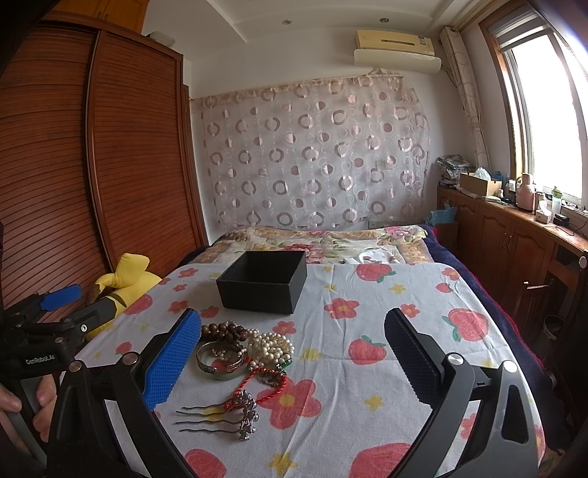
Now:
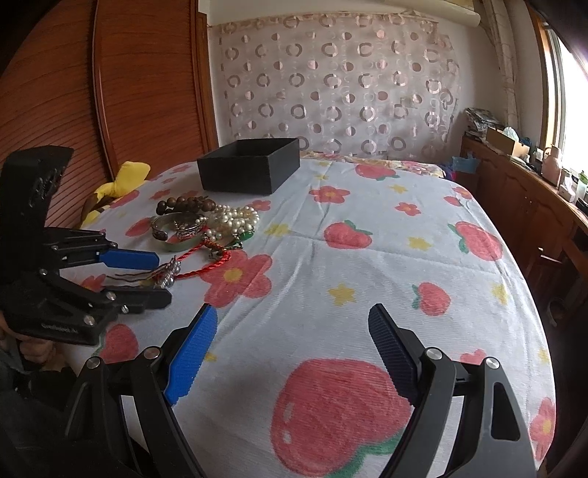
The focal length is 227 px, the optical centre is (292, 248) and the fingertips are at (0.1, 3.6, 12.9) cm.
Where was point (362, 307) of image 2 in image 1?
[390, 408]
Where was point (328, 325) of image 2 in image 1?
[370, 425]
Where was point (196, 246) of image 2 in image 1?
[246, 378]
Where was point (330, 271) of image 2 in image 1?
[362, 386]
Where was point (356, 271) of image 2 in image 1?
[380, 381]
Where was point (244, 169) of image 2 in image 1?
[265, 293]
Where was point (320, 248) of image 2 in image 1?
[349, 367]
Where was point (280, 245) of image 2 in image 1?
[317, 369]
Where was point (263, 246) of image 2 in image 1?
[304, 372]
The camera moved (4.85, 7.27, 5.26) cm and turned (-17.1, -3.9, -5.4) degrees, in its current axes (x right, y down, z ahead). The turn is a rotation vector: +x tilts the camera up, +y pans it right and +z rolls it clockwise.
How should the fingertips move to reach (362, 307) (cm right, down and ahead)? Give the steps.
Same point in image 1: (390, 408)
Lens distortion: too large to triangulate
Estimated depth ≈ 15.5 cm
Right of the camera ≈ 5.0 cm
Down from the camera ≈ 4.3 cm
Offset = (right, down, depth) - fingertips = (5.0, 4.3, 15.5) - (0.1, 3.6, 12.9) = (4.9, 0.7, 2.6) cm
Between the fingers? no
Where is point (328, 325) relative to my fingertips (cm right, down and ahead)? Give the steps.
Same point in image 1: (370, 425)
Lens distortion: too large to triangulate
Estimated depth ≈ 14.6 cm
Right of the camera ≈ 2.4 cm
Down from the camera ≈ 5.2 cm
Offset = (right, down, depth) - fingertips = (2.4, 5.2, 14.6) - (0.1, 3.6, 12.9) = (2.3, 1.6, 1.7) cm
Between the fingers? no
